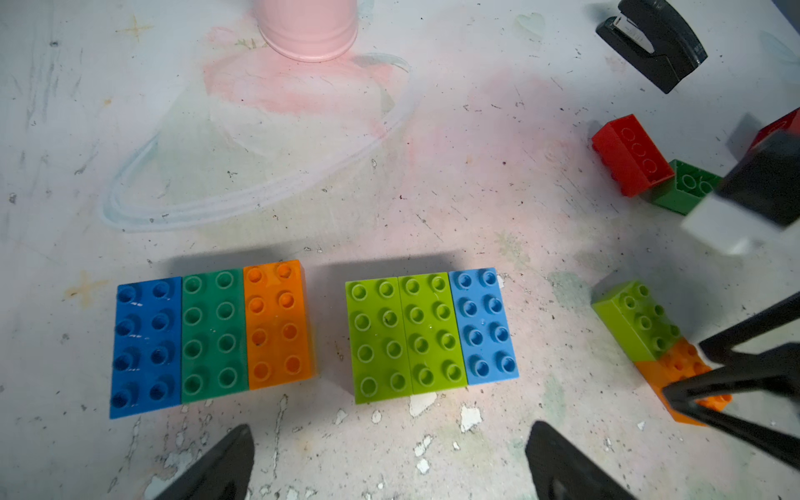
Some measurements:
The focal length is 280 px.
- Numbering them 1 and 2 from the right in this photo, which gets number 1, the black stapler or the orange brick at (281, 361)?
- The black stapler.
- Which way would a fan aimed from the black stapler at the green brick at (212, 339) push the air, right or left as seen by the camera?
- Left.
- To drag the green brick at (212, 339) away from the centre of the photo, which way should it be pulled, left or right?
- Left.
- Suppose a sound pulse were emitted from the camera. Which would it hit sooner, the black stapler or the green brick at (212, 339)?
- The green brick.
